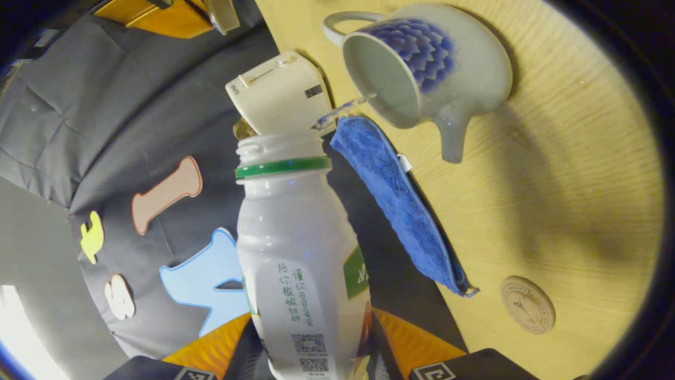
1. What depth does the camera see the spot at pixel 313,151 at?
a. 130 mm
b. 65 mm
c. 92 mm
c.
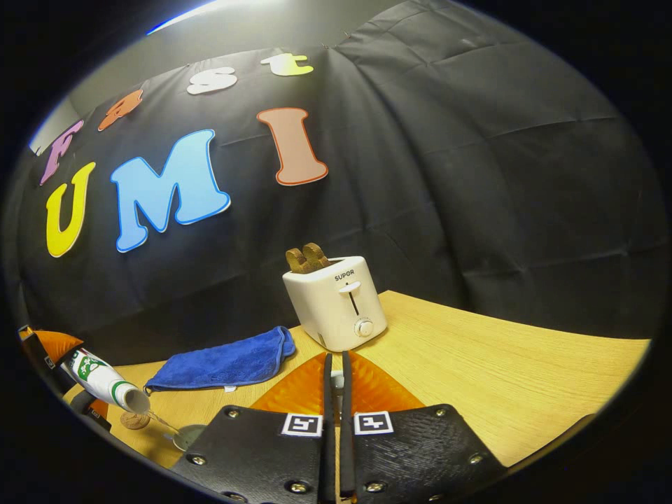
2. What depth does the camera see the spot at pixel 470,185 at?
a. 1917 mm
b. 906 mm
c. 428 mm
c.
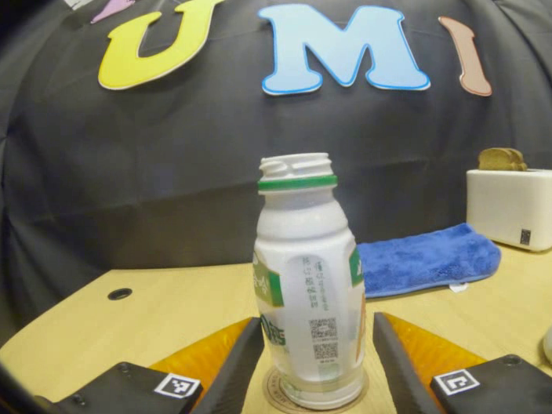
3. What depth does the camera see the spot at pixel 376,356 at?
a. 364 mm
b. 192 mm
b.
